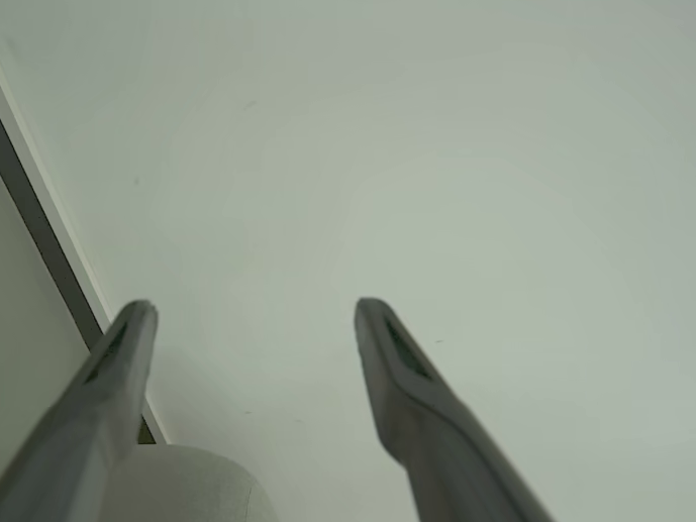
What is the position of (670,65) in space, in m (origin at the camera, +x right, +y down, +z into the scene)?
(0.350, -0.216, 0.618)

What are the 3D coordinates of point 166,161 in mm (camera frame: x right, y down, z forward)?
(-242, -136, 635)

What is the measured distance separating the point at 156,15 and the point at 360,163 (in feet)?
0.993

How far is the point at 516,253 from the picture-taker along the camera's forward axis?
74.2 centimetres

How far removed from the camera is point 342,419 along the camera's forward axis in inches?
36.15

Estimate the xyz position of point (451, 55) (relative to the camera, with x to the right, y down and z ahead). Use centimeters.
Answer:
(11.2, -23.2, 59.4)

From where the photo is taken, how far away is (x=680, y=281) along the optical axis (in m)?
0.778

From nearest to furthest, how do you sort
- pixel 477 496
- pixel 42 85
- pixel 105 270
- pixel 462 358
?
pixel 477 496, pixel 42 85, pixel 105 270, pixel 462 358

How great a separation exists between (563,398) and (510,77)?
548mm

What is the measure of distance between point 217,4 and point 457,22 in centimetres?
26.4

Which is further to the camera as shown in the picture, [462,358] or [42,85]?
[462,358]

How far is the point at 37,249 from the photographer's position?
2.286 ft

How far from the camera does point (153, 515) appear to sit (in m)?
0.567

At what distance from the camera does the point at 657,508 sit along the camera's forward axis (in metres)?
1.061

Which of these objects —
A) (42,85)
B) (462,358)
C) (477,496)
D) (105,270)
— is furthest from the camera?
(462,358)

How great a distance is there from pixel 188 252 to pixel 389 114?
341 mm

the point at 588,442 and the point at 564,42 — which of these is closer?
the point at 564,42

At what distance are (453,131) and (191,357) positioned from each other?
0.547 metres

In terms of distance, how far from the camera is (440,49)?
0.589 metres

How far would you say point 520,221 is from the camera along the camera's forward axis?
714mm

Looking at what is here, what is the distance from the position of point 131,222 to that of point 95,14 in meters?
0.278

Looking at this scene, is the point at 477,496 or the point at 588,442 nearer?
the point at 477,496

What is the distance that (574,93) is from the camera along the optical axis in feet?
2.062
